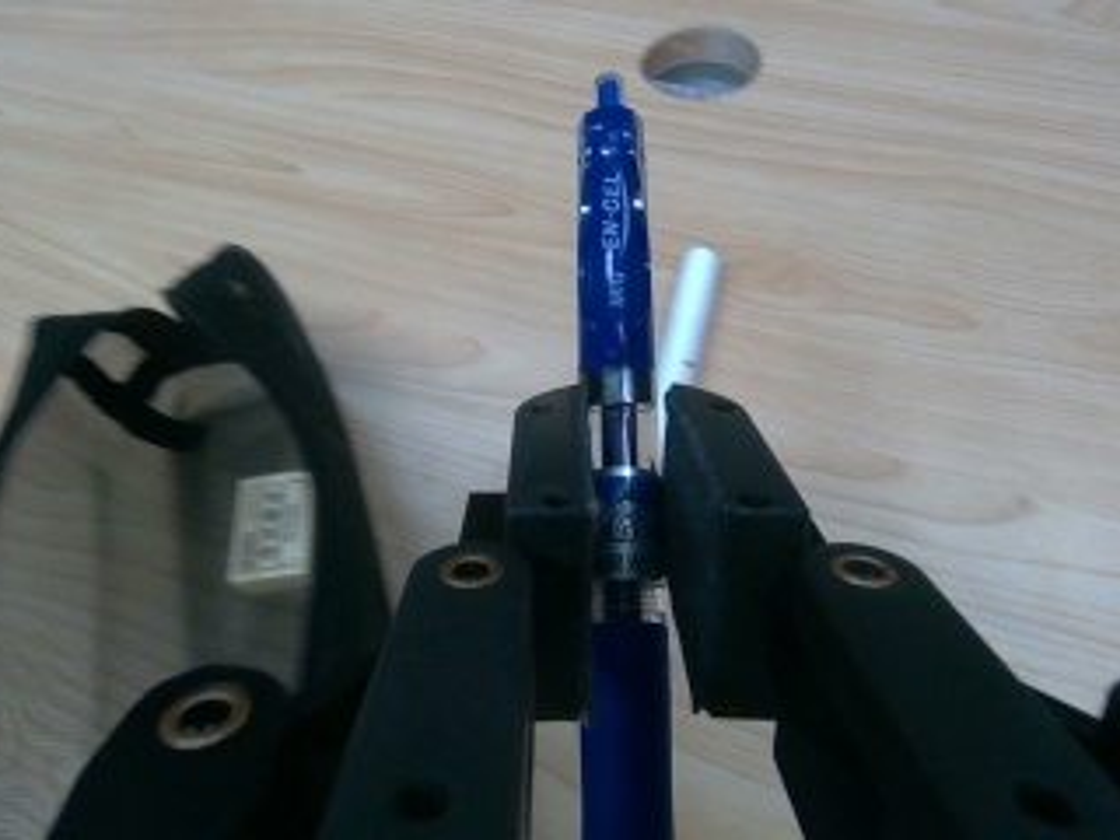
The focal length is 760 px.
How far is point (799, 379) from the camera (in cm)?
23.5
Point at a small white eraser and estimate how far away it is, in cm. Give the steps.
Location: (267, 568)
Endpoints: (271, 477), (271, 589)
Apparent span = 589 - 477 = 112 px
Physical span ~ 3.3 cm
Distance = focal length * physical span / apparent span = 760 * 3.3 / 112 = 22.4 cm
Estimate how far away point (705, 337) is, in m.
0.247
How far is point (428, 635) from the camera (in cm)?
6.3
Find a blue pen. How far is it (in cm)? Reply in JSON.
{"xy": [624, 733], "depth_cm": 8.9}
